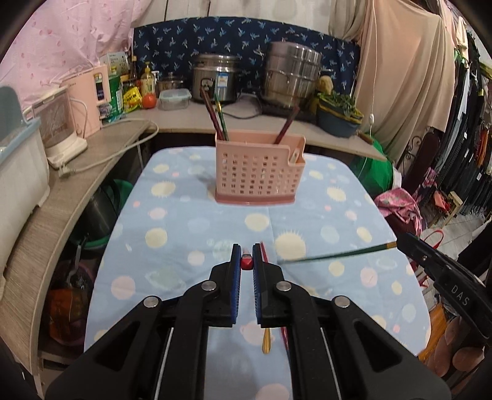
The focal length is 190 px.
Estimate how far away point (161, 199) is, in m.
0.399
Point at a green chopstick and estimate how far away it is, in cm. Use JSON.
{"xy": [332, 256], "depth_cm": 33.2}
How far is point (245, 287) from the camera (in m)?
0.280
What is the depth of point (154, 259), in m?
0.292
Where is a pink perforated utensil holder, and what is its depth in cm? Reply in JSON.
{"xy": [255, 171], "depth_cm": 36.4}
